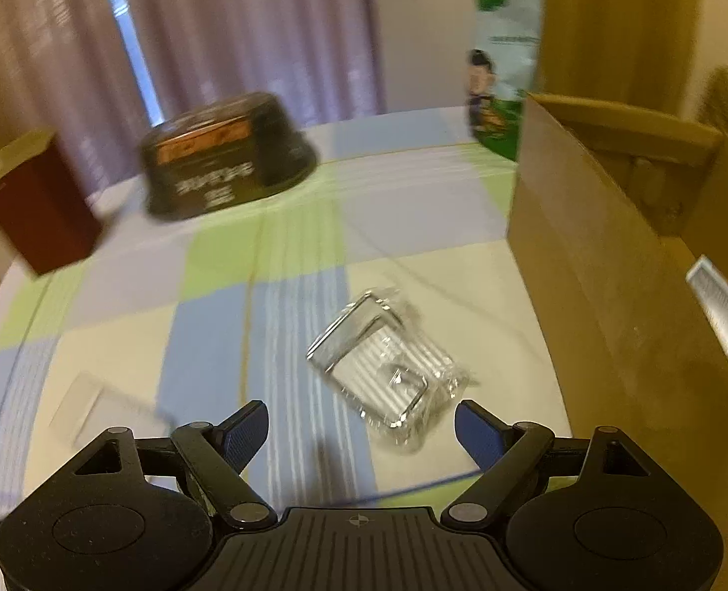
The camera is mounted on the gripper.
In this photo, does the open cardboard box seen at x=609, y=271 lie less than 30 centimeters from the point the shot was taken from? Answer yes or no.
Yes.
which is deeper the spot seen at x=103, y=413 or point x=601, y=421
The spot seen at x=103, y=413.
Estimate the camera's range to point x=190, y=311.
27.5 centimeters.
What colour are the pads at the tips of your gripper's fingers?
The pads are dark blue.
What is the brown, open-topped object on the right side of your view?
It is a cardboard box.
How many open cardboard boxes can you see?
There is one open cardboard box.
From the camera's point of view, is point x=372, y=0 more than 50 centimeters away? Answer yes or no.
Yes.
